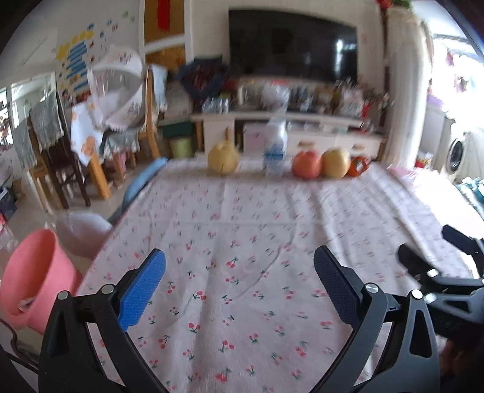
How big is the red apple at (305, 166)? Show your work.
Physical span ≈ 6.9 cm
Edge pixels: (305, 180), (306, 151)
Apparent span = √((306 - 305)² + (180 - 151)²) = 29 px
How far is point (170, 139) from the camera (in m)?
1.489
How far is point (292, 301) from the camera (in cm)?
19.3
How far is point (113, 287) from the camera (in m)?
0.062
